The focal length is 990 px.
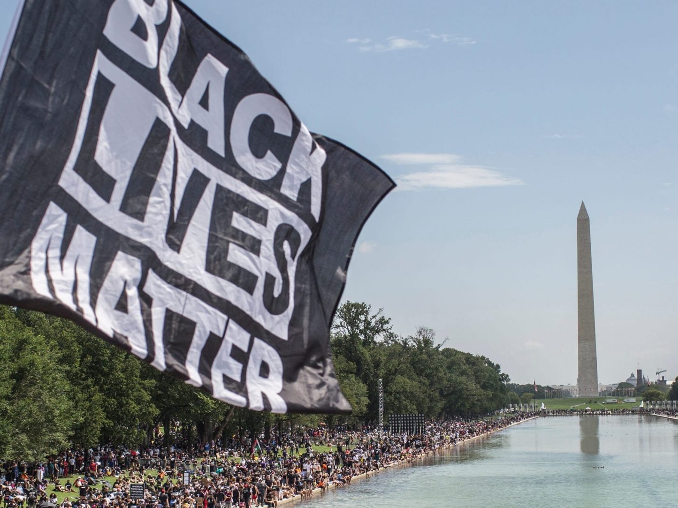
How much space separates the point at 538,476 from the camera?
192 ft

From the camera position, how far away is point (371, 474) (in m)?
64.2

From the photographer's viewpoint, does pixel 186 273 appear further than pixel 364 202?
No

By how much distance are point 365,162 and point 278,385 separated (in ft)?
4.83

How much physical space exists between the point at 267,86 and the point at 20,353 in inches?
1966

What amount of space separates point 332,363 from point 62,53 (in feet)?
6.11

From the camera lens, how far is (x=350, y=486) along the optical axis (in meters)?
56.1

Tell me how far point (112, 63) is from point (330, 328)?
1.66 meters

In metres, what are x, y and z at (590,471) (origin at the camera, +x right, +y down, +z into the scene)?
(15.77, 13.67, 61.14)

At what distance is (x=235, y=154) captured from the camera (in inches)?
192

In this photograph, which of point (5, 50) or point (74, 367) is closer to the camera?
point (5, 50)

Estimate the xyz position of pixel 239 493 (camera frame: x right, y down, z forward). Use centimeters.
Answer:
(-433, 1047, 4322)

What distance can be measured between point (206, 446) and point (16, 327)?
2103 centimetres

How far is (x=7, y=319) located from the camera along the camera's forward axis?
5548 centimetres

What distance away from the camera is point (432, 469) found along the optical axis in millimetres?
67861

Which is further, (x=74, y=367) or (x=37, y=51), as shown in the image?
(x=74, y=367)

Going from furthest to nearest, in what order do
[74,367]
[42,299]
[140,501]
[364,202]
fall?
[74,367], [140,501], [364,202], [42,299]

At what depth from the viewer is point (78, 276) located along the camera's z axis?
403cm

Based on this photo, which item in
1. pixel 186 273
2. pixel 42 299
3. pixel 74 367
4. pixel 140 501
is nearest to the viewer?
pixel 42 299

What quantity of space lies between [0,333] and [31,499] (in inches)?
536

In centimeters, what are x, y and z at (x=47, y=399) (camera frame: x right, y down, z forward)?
(-1467, 736, 5057)

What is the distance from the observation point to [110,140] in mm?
4341

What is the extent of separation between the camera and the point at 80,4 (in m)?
4.34
